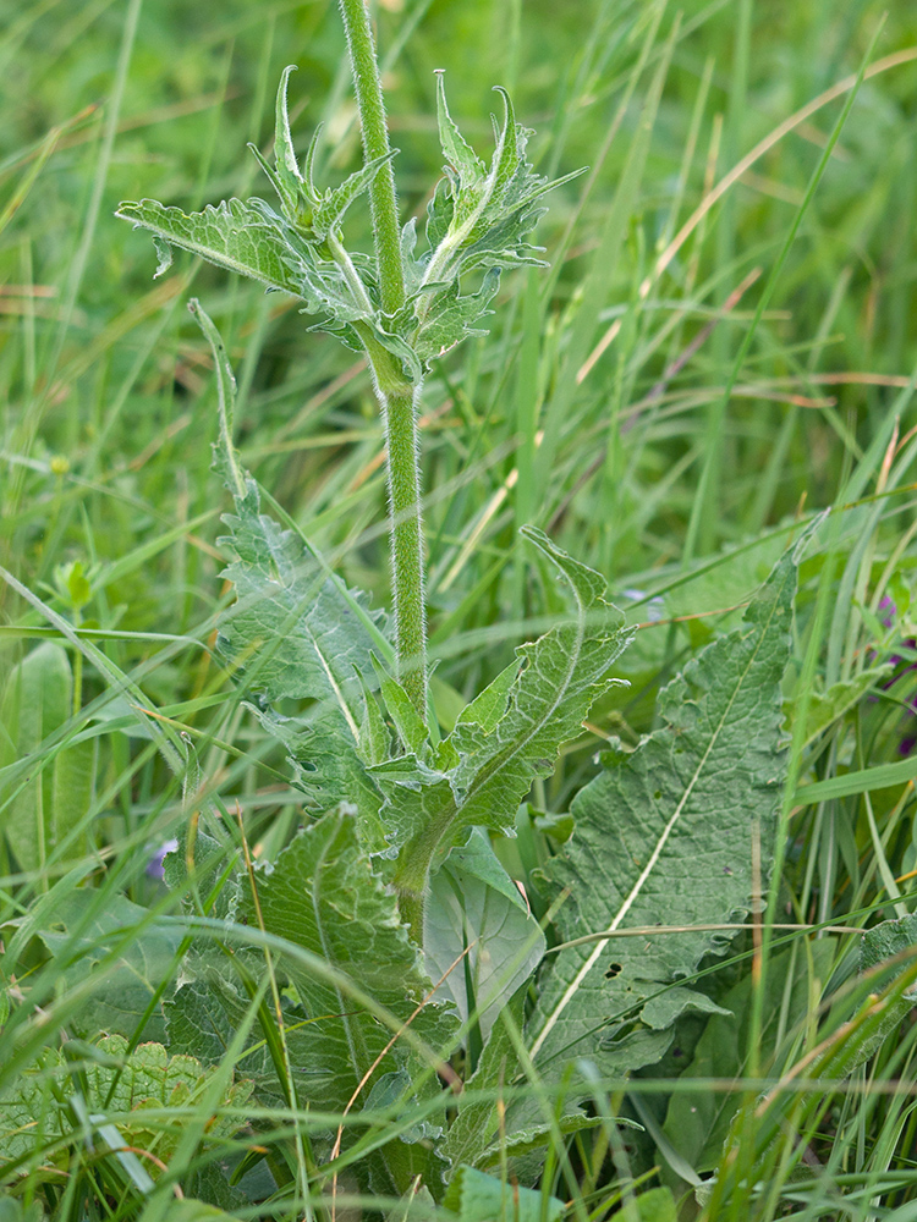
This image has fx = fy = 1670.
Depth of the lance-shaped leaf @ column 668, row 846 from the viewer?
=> 34.4 cm
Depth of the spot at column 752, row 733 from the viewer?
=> 34.0 cm
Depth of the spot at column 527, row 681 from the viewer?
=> 29.9 cm
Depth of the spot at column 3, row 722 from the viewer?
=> 34.2 cm
